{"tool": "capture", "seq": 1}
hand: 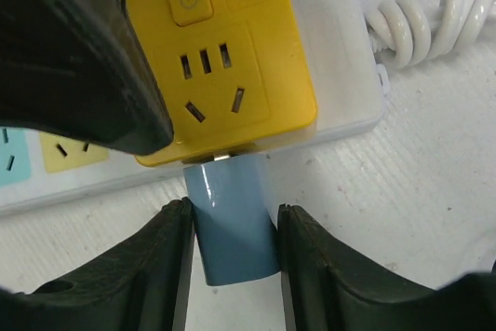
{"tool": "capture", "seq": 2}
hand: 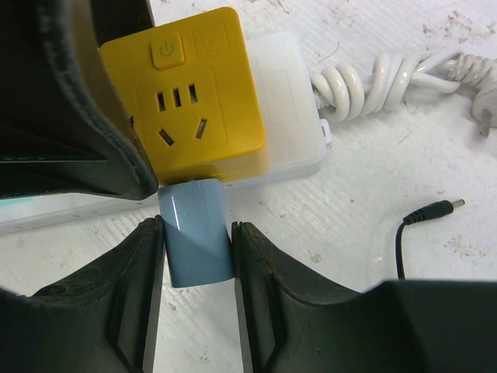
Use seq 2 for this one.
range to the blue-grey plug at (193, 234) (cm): 13
